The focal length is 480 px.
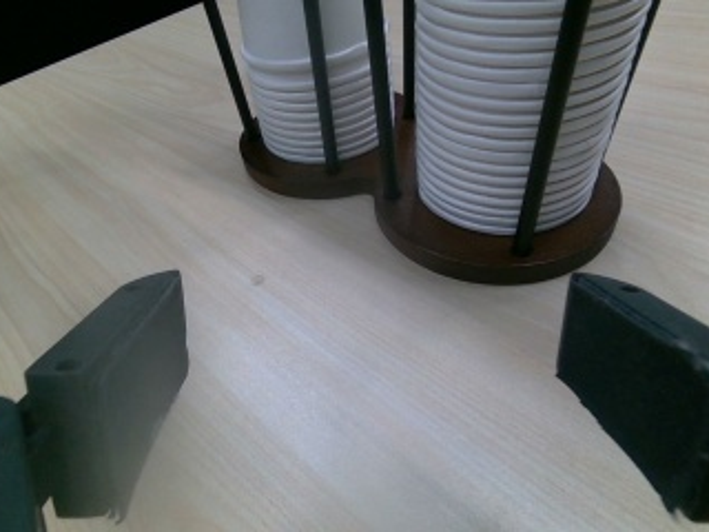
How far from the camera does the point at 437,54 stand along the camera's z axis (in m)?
0.165

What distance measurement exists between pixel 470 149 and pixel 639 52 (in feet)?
0.245

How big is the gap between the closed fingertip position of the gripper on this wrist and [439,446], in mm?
68

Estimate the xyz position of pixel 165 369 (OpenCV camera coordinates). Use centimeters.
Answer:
(-3.5, 1.9, 8.7)

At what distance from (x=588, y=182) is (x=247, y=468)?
0.165 metres

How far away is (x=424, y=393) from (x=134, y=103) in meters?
0.321

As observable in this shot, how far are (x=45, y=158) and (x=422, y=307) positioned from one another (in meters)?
0.281

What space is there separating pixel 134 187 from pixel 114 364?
0.779ft

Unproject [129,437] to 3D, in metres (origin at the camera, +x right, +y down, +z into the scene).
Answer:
(-0.035, 0.027, 0.073)

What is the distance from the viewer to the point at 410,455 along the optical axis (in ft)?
0.495

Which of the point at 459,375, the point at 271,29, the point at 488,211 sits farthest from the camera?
the point at 271,29

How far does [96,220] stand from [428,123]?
187mm

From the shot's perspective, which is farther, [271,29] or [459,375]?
[271,29]

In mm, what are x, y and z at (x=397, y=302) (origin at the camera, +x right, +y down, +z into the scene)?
(17, 15, 195)

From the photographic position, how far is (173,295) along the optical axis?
91mm

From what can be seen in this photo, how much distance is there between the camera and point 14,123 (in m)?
0.362

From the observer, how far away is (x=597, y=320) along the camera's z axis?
0.275 ft

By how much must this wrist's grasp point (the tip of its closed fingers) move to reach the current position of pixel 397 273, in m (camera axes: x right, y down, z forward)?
(0.015, -0.003, 0.093)

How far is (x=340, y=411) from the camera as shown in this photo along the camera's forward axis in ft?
0.538

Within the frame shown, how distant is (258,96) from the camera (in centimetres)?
24.7

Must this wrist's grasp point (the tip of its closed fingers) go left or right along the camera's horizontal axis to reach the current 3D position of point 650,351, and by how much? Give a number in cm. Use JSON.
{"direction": "right", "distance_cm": 4.1}

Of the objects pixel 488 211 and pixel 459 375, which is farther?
pixel 488 211

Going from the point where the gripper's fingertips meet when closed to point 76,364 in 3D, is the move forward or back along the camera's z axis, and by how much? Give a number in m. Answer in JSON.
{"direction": "back", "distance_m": 0.048}

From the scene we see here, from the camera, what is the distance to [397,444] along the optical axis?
15.4cm

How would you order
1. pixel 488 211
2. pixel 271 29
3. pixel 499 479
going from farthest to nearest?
pixel 271 29
pixel 488 211
pixel 499 479

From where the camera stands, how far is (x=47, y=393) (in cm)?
6.3

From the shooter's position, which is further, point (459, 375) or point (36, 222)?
point (36, 222)
